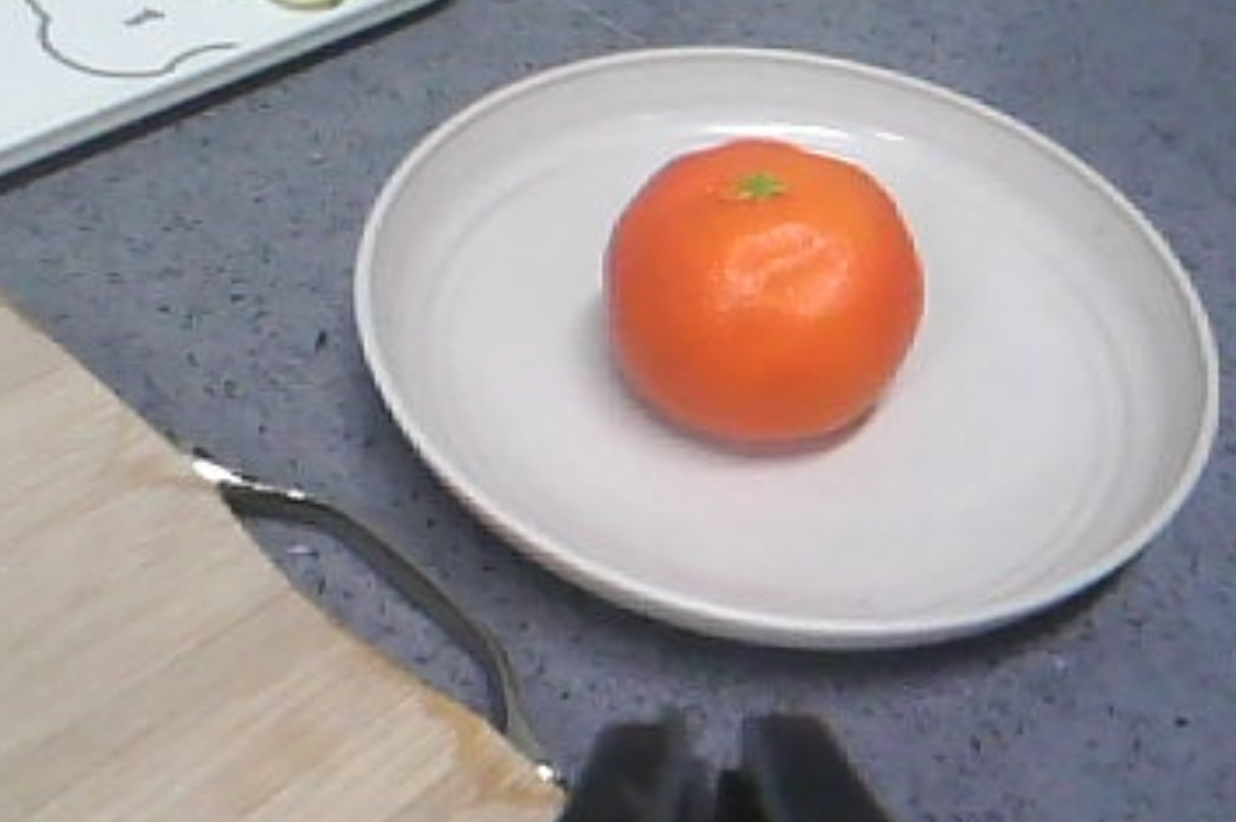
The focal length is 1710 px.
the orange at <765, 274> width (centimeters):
7.0
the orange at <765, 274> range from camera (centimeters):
35.9
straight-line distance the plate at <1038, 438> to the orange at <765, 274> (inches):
3.5
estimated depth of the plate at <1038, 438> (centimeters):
40.6
